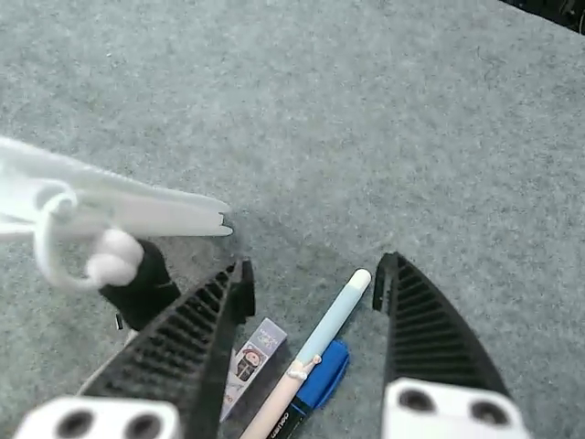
the spot at pixel (x=434, y=323) or the pale blue pen located at (x=331, y=321) nearer to camera
Reply in plain English. The spot at pixel (x=434, y=323) sits closer.
What's the spatial distance between the spot at pixel (x=434, y=323) and the spot at pixel (x=175, y=384)? Reply in plain English. approx 6.0 cm
How far is the spot at pixel (x=175, y=384) from me, looking through this camera? Reply in plain English. I'd say 8.4 cm.
Let me know the depth of the little printed block located at (x=249, y=356). Reply in plain English. Roughly 23.2 cm.
